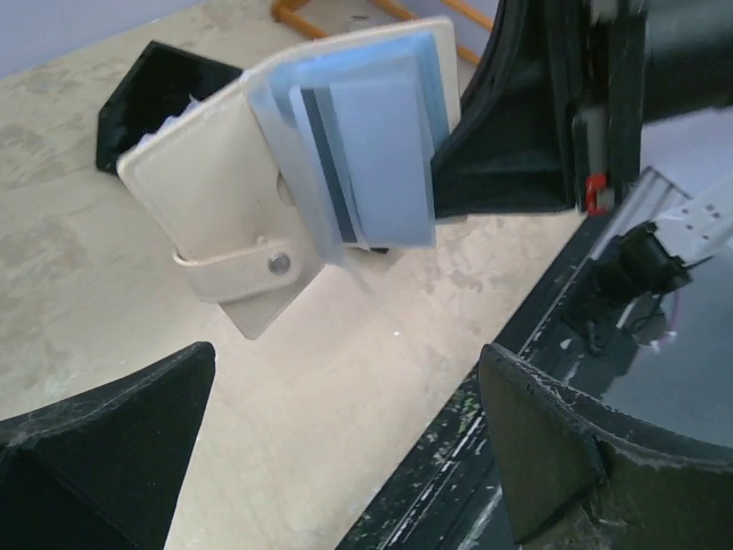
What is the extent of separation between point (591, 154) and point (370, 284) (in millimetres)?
412

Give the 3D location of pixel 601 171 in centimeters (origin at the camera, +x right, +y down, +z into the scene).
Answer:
(9.1, -4.3, 17.5)

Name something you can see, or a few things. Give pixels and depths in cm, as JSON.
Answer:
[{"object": "card holder", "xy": [223, 195], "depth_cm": 18.9}]

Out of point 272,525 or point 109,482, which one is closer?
point 109,482

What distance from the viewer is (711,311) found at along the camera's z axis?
0.677 m

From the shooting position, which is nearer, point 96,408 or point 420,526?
point 96,408

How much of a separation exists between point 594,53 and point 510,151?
0.051 metres

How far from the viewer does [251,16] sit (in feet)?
2.429

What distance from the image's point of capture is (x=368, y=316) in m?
0.548

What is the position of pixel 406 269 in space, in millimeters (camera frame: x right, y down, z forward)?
(45, -12, 591)

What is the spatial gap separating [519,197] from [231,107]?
133mm

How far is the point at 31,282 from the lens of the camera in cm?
47.5

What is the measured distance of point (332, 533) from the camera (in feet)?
1.436

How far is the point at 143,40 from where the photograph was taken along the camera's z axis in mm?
664

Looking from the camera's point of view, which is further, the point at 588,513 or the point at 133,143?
the point at 133,143

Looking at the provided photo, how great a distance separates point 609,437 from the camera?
0.246 ft

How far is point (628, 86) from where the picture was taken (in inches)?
5.71

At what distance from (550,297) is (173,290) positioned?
19.43 inches
